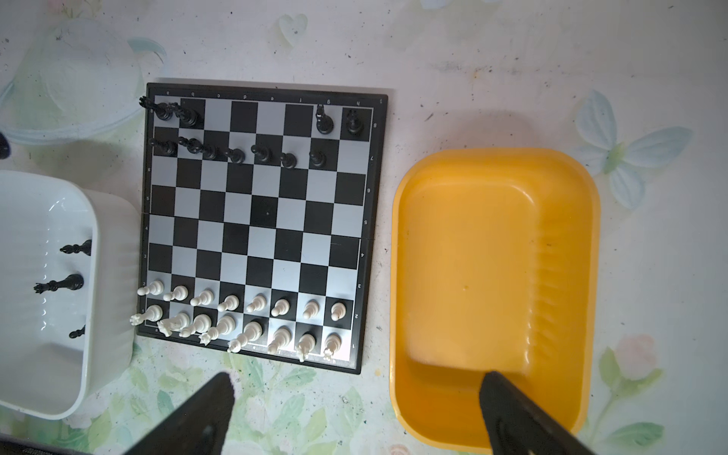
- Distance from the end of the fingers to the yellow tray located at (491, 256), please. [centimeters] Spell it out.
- twenty-three centimetres
